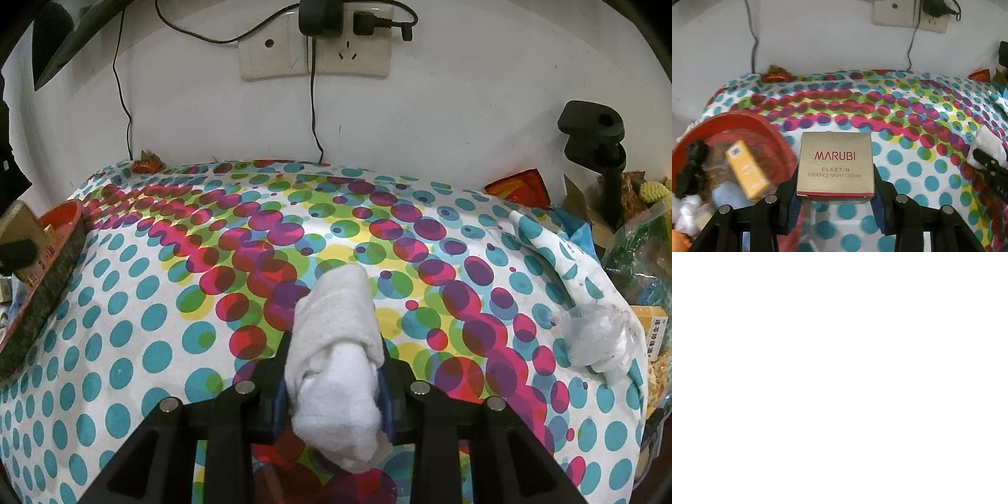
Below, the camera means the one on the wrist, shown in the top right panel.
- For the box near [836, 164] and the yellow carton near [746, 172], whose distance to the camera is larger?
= yellow carton
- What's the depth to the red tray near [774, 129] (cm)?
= 22.0
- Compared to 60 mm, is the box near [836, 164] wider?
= no
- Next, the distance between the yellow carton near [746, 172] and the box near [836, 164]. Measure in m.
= 0.131
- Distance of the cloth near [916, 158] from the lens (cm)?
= 21.6
